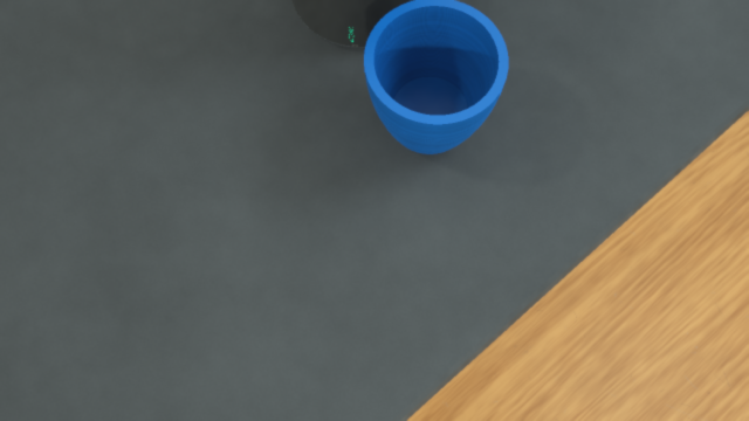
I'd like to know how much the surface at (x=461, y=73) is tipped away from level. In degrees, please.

74

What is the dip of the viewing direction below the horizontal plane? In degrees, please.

69

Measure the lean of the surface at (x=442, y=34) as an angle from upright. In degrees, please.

9

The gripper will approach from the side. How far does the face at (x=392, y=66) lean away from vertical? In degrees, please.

13

